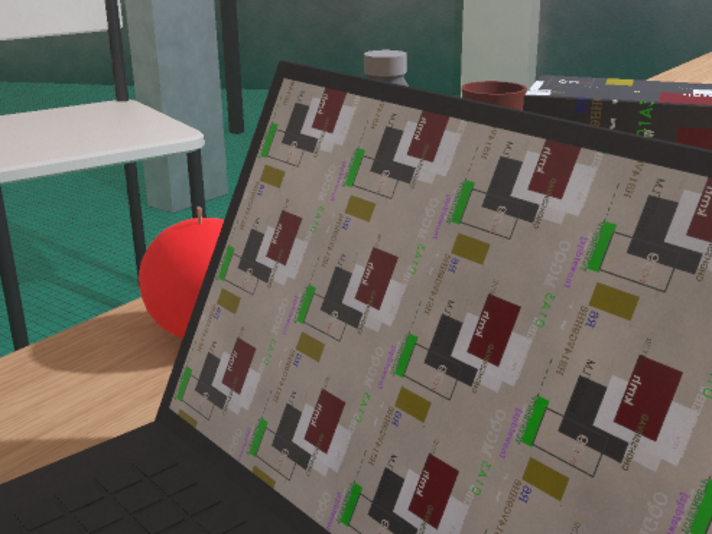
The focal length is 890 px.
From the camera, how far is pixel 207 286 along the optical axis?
456mm

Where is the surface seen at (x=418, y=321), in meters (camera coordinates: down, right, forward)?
(0.022, 0.025, 0.357)

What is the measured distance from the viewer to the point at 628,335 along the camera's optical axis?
0.965ft

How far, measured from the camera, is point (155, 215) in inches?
106.17

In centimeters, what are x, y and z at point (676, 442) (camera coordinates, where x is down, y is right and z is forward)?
(5.5, 10.0, 27.6)

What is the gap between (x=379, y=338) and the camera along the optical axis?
1.210ft

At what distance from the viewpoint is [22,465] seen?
448 mm

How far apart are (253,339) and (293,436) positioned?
55 mm

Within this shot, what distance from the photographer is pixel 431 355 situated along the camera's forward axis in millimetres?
349

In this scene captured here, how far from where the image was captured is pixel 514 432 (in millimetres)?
316

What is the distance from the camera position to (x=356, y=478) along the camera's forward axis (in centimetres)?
36.3

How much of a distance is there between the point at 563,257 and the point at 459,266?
0.05 meters

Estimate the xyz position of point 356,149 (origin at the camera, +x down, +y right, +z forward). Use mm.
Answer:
(-53, 0, 400)

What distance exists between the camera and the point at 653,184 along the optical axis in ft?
0.98

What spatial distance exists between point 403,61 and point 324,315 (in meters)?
0.29

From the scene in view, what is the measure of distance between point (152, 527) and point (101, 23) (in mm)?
1766

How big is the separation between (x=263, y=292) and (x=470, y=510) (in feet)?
0.50
